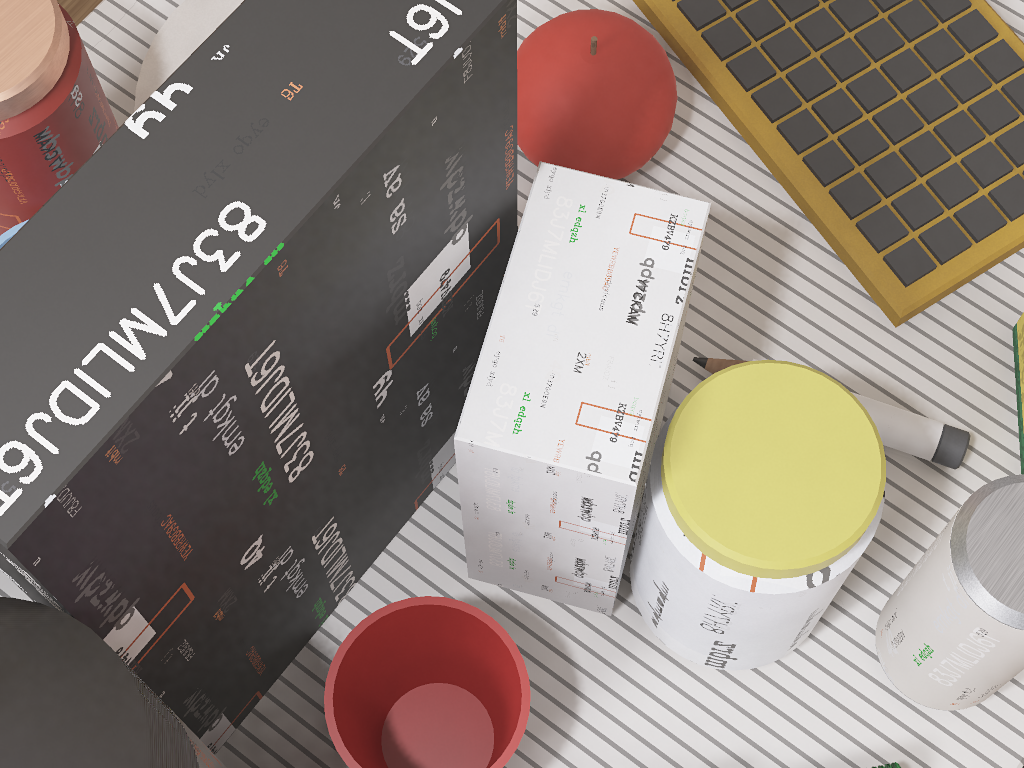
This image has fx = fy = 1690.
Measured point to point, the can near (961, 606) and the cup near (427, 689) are 214 mm apart.
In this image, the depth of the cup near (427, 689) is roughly 658 mm.
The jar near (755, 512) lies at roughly 543 mm from the camera.
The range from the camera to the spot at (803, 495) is 545 mm.
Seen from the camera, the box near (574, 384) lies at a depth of 536 mm.
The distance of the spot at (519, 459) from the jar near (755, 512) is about 79 mm.
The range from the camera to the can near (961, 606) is 553 mm.
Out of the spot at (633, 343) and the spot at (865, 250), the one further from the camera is the spot at (865, 250).
